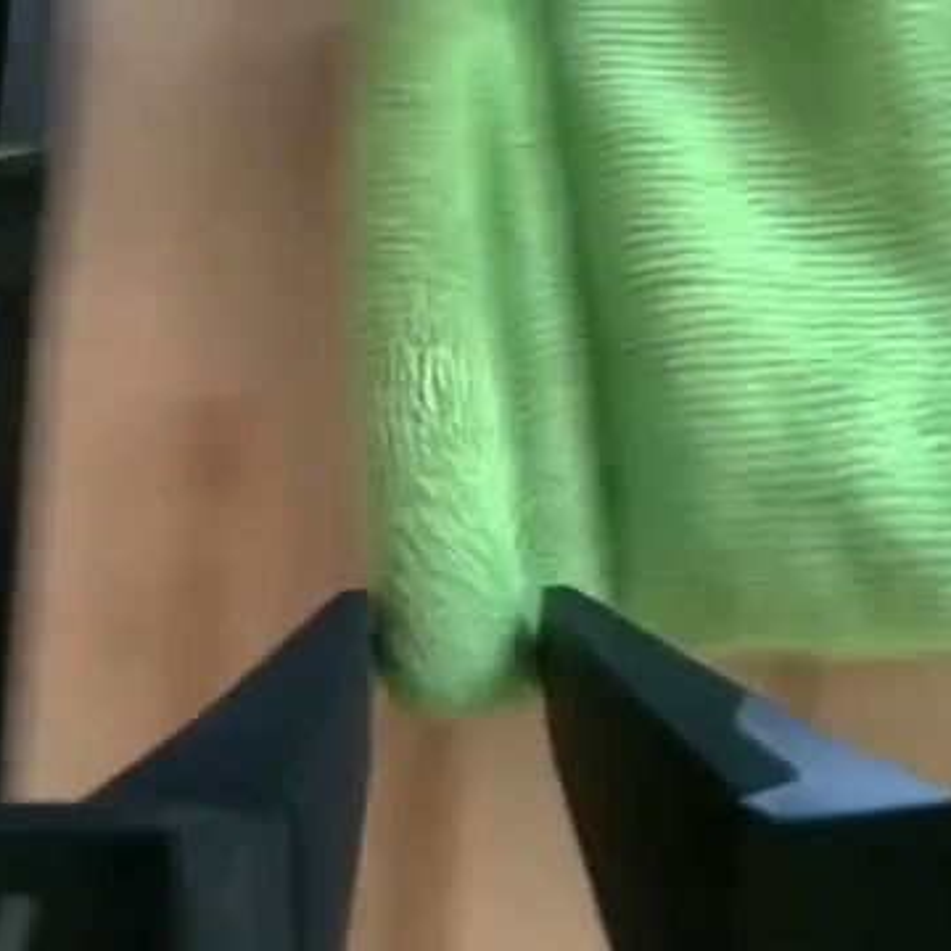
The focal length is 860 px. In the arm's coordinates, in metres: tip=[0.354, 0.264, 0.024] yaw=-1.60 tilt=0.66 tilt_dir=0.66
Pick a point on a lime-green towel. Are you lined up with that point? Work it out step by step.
Lime-green towel: at (785, 246)
Going straight down, the gripper lands at: (457, 623)
Offset right in the image ≈ 0.041 m
Offset up in the image ≈ 0.051 m
Image right, in the arm's axes = (cos(yaw), sin(yaw)) = (cos(-1.60), sin(-1.60)) = (-0.029, -1.000)
Image up, in the arm's axes = (-sin(yaw), cos(yaw)) = (1.000, -0.029)
Move = offset right * image right + offset up * image up = 0.041 * (-0.029, -1.000) + 0.051 * (1.000, -0.029) = (0.050, -0.042) m
New position = tip + move = (0.354, 0.264) + (0.050, -0.042) = (0.404, 0.222) m
Length of the move = sqrt(0.050^2 + (-0.042)^2) = 0.065 m
Lined up (within 0.02 m)? 0.065 >= 0.02, so no
